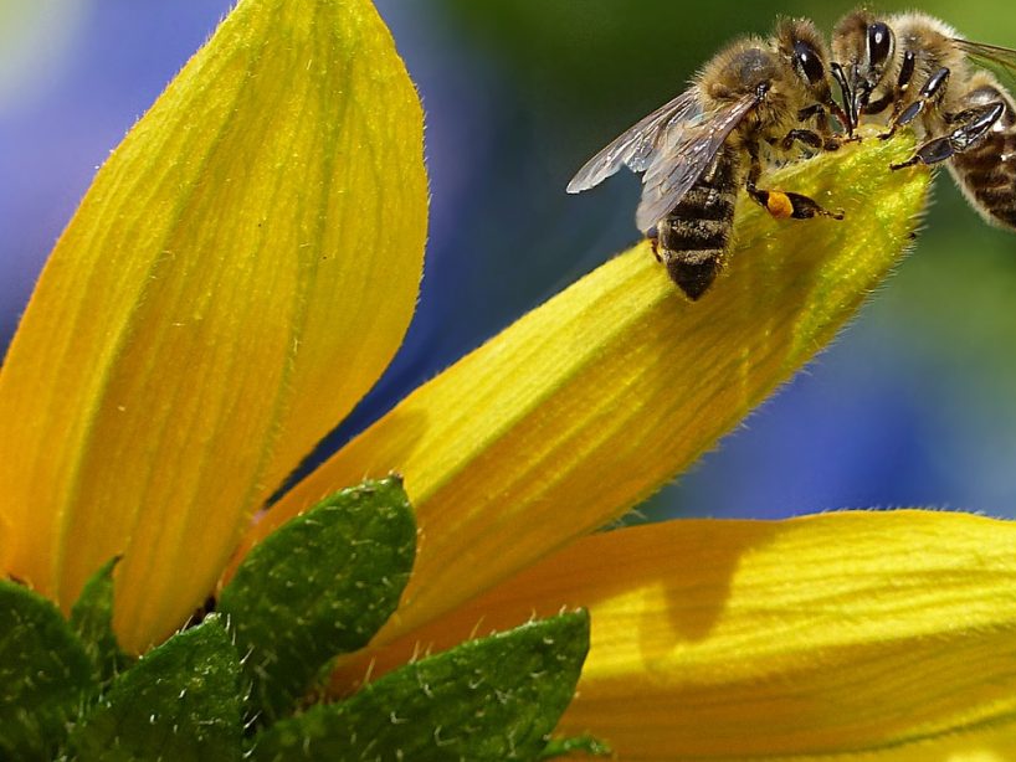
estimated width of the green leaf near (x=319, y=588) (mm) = 6
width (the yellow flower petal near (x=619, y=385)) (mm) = 9
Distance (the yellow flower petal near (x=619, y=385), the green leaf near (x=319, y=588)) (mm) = 16
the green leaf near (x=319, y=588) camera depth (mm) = 100
